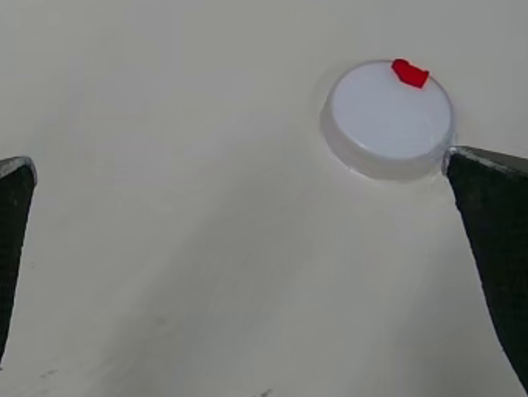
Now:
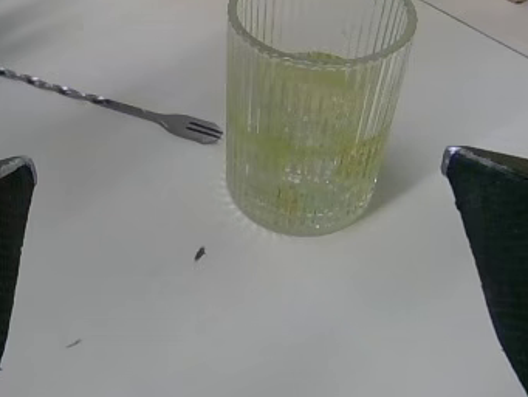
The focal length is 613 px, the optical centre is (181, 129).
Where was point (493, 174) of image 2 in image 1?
on the gripper
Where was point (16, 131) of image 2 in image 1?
out of view
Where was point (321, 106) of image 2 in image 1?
out of view
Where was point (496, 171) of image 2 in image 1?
on the gripper
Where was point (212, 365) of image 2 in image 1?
out of view
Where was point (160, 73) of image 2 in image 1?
out of view
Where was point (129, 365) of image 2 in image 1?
out of view
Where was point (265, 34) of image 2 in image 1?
out of view
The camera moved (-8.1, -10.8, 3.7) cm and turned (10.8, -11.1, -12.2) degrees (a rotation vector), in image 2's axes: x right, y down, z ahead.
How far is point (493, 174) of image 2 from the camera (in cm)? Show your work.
In image 1: it moves with the camera, so can't triangulate
Estimated depth ≈ 9.0 cm
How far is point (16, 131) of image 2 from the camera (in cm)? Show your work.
In image 1: out of view, so can't triangulate
Estimated depth ≈ 31.1 cm
